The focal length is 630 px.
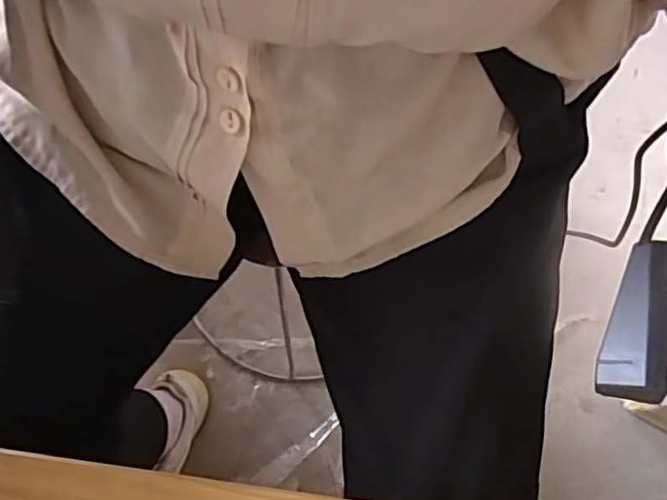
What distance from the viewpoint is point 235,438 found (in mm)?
803

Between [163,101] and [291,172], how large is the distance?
0.221ft

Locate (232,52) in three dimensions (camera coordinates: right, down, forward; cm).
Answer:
(-4.3, -8.2, 27.3)

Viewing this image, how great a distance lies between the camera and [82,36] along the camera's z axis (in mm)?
304

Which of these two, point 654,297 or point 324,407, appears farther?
point 324,407

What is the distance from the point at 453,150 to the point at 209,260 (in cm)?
16.5

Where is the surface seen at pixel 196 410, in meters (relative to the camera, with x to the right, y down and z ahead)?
(-0.169, 0.200, 0.763)

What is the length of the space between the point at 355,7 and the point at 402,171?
0.113 m

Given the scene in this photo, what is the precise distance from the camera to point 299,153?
30.4cm

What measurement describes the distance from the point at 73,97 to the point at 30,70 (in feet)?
0.083

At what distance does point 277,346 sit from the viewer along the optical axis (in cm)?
83.6

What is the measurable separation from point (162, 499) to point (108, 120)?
0.629 ft

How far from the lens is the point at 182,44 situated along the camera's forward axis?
0.278 metres

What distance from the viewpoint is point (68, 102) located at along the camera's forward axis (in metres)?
0.326

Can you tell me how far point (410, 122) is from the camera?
0.303m

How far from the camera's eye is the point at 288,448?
2.620ft

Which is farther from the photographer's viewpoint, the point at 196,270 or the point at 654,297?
the point at 196,270

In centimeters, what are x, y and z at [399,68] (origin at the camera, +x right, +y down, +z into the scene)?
(2.9, -8.0, 28.8)

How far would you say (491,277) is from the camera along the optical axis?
0.345m

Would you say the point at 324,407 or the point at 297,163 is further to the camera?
the point at 324,407

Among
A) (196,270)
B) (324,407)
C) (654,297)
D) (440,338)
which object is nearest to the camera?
(654,297)

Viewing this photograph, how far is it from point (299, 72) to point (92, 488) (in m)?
0.223

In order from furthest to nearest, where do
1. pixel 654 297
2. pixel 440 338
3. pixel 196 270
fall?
pixel 196 270, pixel 440 338, pixel 654 297
